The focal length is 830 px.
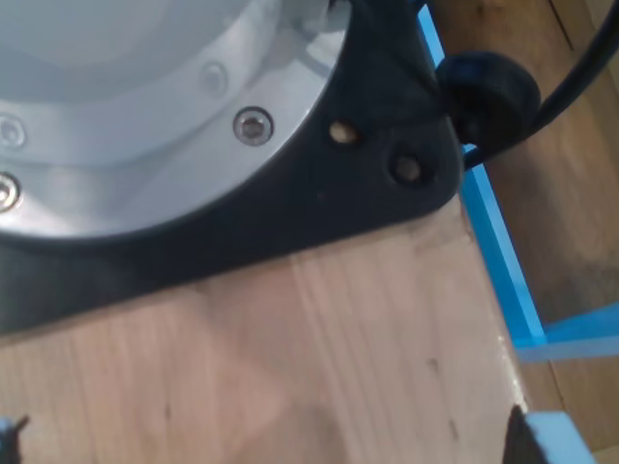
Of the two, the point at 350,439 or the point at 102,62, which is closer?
the point at 102,62

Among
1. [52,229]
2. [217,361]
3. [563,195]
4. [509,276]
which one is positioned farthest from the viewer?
[563,195]

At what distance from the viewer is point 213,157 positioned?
0.159m

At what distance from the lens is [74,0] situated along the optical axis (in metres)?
0.085

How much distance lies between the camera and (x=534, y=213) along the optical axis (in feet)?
3.459

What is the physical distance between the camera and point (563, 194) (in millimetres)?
1062

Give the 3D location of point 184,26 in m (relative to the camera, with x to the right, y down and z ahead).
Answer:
(-0.015, -0.025, 0.102)

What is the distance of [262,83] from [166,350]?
0.220ft

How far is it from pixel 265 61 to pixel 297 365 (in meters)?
0.075

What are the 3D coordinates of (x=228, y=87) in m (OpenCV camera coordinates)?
(-0.013, -0.023, 0.130)

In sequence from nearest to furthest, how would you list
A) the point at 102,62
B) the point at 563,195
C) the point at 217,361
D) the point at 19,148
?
1. the point at 102,62
2. the point at 19,148
3. the point at 217,361
4. the point at 563,195

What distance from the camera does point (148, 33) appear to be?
0.098 meters

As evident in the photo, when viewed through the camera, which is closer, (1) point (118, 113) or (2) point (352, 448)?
(1) point (118, 113)

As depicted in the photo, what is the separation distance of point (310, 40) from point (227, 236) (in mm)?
43

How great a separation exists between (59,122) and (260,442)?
0.313ft

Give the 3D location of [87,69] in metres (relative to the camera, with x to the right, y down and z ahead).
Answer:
(-0.027, -0.020, 0.100)

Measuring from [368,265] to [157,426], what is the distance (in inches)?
2.31

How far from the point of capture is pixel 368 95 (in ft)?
0.629

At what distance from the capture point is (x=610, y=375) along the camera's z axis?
1.033m

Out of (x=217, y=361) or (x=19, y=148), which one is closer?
(x=19, y=148)

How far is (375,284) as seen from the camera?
192 millimetres

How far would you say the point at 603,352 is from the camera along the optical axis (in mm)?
566
